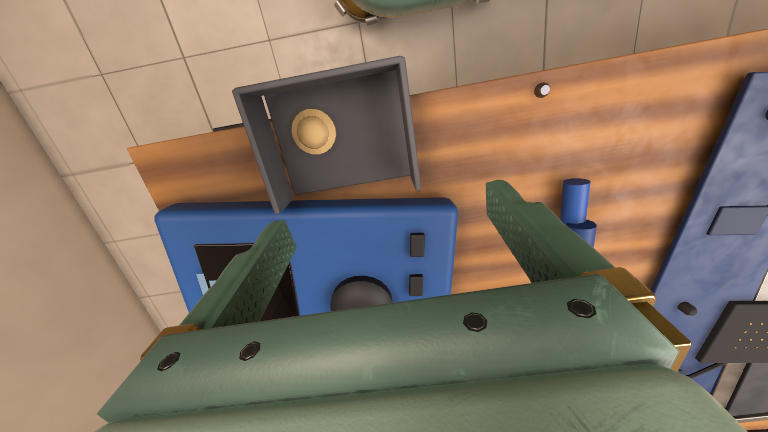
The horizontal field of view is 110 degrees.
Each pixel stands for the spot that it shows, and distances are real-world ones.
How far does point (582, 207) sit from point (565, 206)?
0.056 ft

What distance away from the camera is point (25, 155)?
970 millimetres

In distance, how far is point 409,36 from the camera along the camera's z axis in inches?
35.32

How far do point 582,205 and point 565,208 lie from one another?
18 millimetres

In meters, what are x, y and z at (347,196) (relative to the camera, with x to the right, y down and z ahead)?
(-0.047, -0.025, 0.351)

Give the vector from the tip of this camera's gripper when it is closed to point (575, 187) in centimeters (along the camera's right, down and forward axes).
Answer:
(22.7, -3.4, 17.0)

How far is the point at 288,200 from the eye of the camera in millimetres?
310

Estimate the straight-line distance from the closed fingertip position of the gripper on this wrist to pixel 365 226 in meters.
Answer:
0.167

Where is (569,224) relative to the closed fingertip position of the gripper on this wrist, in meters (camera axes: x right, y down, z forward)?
(0.231, 0.010, 0.186)

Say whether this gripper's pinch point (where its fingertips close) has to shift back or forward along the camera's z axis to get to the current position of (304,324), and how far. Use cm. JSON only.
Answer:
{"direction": "back", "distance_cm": 8.7}

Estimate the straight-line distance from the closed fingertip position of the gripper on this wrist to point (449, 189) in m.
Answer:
0.216

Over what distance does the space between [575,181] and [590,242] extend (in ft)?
0.249

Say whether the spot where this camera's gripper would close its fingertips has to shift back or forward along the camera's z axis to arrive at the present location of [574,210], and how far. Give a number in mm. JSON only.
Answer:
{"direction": "forward", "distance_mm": 180}

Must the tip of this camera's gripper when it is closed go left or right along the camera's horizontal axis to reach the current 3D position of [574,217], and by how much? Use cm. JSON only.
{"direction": "right", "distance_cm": 23.5}

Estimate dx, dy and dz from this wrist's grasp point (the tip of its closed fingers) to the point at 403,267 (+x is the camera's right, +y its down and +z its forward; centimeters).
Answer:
(2.4, 6.4, 18.7)

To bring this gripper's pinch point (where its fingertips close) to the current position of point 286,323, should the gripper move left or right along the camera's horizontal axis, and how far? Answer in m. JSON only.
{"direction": "left", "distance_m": 0.024}

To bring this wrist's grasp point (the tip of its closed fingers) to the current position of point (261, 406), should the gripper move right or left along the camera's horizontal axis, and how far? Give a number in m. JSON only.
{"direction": "left", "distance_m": 0.023}

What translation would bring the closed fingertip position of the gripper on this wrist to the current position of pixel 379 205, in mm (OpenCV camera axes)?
(-6, -13, 167)

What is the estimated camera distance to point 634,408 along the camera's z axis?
0.038 m

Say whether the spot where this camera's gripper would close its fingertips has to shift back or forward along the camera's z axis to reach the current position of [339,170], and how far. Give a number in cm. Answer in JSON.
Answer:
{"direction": "forward", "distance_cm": 17.7}
